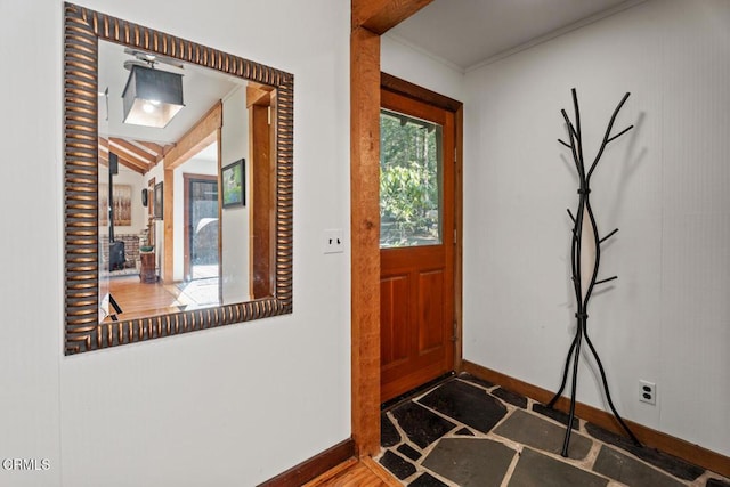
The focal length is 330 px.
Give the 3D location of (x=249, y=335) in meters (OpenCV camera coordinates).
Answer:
(-0.50, 0.40, 1.45)

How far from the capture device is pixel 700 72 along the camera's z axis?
1720 millimetres

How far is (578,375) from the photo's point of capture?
2.19 m

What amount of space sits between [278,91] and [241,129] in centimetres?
24

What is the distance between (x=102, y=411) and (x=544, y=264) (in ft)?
8.26

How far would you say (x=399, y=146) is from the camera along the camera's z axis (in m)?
2.46

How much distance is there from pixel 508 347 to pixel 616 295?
2.74 ft

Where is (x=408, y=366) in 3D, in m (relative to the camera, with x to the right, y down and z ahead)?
(0.33, 0.93, 2.50)

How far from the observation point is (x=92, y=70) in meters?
1.05

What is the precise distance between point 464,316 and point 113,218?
2525mm

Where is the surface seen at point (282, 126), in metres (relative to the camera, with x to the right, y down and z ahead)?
(-0.38, -0.53, 1.51)

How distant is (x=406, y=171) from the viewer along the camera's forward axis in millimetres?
2504

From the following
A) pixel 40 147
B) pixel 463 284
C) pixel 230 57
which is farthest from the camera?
pixel 463 284

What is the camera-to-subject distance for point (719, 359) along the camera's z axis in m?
1.69

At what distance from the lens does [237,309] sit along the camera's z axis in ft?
4.61

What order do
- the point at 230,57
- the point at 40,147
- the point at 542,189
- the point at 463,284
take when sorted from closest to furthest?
1. the point at 40,147
2. the point at 230,57
3. the point at 542,189
4. the point at 463,284

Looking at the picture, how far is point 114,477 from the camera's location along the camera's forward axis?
3.74 feet

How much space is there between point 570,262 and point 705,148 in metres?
0.88

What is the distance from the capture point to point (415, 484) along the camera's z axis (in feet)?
5.29

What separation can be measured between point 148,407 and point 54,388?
0.94 ft

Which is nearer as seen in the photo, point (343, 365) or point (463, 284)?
point (343, 365)

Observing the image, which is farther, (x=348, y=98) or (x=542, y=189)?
(x=542, y=189)

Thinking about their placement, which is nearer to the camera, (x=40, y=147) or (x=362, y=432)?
(x=40, y=147)
